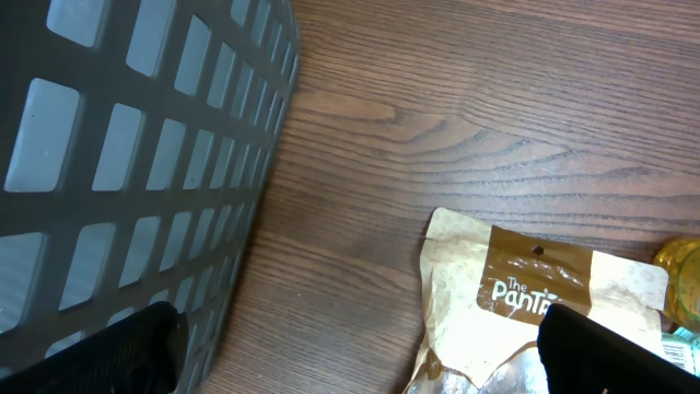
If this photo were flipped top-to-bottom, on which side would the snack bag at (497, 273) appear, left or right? right
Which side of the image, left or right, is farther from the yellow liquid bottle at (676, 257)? left
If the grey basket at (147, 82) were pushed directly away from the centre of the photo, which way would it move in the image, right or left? left
